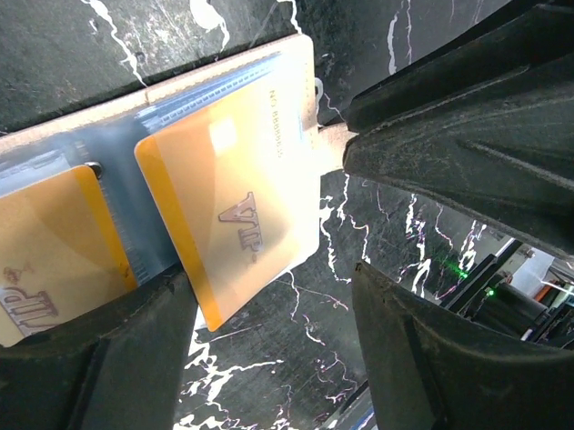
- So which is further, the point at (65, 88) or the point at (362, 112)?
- The point at (362, 112)
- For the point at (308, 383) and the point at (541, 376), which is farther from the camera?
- The point at (308, 383)
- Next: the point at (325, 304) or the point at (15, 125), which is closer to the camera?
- The point at (15, 125)
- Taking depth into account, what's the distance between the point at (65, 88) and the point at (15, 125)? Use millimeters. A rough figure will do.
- 15 millimetres
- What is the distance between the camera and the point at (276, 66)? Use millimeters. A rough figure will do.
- 123 millimetres
